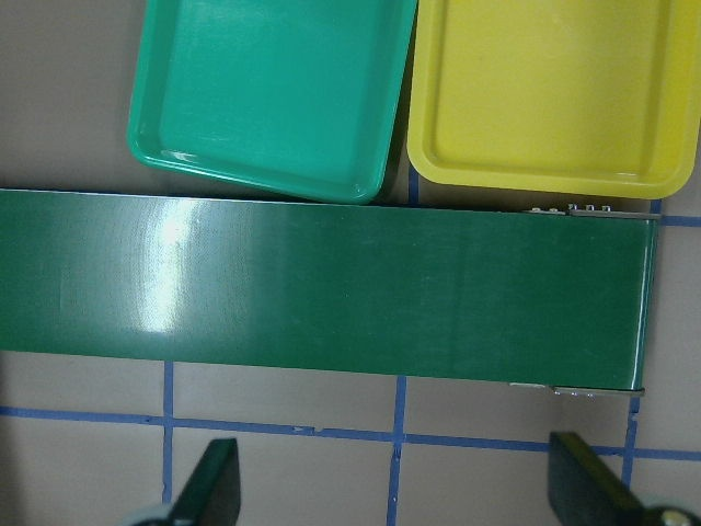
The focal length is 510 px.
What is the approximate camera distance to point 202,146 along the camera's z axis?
0.513 meters

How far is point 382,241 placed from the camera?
445 mm

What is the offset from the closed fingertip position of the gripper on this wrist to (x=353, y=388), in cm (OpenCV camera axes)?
(-1.1, 7.3, 37.2)

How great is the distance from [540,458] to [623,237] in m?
0.248

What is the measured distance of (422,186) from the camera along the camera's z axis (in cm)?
50.8

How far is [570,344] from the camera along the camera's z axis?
17.46 inches

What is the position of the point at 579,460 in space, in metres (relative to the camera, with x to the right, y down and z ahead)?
(0.056, 0.049, 0.126)

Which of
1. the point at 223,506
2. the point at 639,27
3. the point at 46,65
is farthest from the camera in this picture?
the point at 46,65

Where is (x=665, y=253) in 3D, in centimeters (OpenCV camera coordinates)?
(30.9, -0.9, 50.2)

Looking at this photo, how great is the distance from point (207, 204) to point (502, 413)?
14.13 inches

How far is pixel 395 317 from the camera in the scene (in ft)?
1.473

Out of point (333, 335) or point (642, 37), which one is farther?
point (642, 37)

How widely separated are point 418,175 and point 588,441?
0.324 metres

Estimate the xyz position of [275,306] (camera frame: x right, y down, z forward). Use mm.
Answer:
(-69, 38, 454)

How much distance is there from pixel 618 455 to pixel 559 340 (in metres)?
0.181

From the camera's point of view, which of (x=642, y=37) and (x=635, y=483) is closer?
(x=642, y=37)

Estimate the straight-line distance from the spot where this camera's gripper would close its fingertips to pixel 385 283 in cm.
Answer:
29.0

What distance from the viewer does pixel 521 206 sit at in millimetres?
504

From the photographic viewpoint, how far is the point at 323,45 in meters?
0.499

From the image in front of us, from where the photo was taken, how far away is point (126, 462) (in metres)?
0.554

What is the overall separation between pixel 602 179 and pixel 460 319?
202 mm

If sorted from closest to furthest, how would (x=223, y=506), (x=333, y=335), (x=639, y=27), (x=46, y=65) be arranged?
1. (x=223, y=506)
2. (x=333, y=335)
3. (x=639, y=27)
4. (x=46, y=65)

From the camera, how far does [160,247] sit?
45.6cm

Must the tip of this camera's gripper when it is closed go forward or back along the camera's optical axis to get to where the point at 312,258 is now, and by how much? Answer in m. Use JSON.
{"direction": "forward", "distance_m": 0.289}

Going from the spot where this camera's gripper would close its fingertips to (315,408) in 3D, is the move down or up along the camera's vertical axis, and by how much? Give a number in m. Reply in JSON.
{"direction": "down", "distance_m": 0.095}

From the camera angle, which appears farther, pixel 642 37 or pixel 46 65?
pixel 46 65

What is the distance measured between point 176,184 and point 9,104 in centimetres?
19.3
